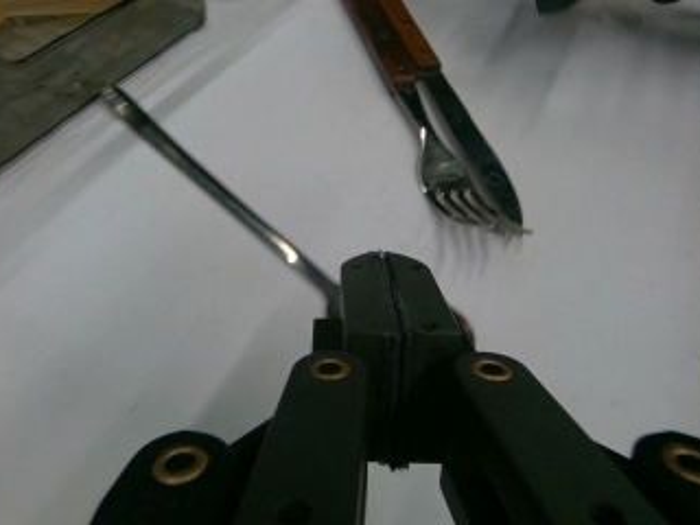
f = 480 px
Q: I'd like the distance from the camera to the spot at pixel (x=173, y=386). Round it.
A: roughly 6in
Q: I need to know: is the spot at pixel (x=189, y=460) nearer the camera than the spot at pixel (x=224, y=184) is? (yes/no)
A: yes
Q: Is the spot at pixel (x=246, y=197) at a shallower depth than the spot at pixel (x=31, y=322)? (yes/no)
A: no
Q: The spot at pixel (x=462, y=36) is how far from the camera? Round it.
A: roughly 11in
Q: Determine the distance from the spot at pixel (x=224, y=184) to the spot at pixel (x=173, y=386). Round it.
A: roughly 3in
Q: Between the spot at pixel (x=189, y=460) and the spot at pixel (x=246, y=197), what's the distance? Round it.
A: roughly 5in
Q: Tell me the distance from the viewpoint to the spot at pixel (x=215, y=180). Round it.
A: roughly 7in
